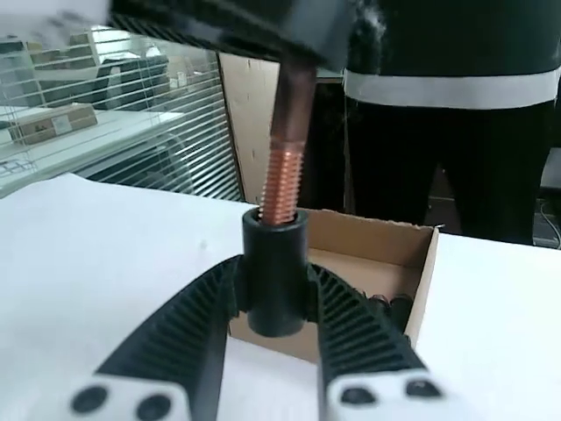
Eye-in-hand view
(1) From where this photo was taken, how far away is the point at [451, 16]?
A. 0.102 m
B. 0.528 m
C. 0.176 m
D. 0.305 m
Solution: B
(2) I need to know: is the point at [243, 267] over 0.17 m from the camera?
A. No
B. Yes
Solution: A
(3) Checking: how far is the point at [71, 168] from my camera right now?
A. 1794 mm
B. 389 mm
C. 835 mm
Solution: C
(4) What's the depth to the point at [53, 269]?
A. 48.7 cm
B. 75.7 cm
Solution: A
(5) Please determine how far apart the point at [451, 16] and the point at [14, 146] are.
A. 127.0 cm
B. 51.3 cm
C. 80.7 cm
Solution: C
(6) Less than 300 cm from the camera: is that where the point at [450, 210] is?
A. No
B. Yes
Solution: B
